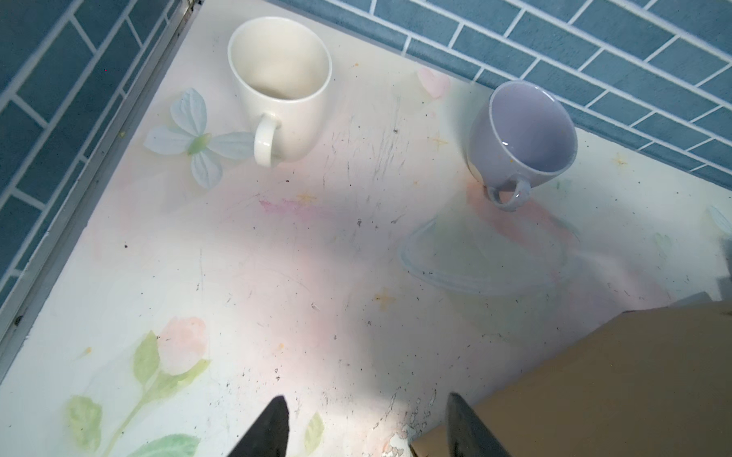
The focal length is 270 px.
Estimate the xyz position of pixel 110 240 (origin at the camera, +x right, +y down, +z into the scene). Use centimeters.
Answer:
(-23.9, 1.1, 25.3)

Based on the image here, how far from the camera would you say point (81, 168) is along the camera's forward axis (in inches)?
12.27

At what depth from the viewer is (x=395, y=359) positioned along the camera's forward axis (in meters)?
0.275

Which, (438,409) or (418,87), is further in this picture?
(418,87)

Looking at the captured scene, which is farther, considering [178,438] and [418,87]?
[418,87]

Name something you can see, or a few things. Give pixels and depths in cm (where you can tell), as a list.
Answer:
- white mug (280,97)
- lilac cup (529,138): 37.5 cm
- box (617,384)

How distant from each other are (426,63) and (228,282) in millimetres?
419

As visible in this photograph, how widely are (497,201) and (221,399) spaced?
0.345 m

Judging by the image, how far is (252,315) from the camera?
25.9cm

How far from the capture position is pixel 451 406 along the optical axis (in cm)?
8.4

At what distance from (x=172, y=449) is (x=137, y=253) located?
16.4 cm

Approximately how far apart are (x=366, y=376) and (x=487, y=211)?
0.814 ft

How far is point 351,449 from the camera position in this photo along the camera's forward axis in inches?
9.41

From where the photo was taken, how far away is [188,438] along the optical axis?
21.6 centimetres

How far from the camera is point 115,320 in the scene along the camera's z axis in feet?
0.763

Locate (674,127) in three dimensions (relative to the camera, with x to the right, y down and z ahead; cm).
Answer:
(51.3, -15.6, 47.3)

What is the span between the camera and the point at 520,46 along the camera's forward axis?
416mm
